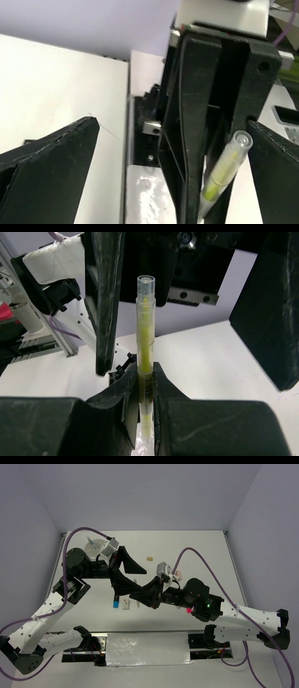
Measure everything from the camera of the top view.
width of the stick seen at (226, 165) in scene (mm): 10
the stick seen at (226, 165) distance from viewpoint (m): 0.12
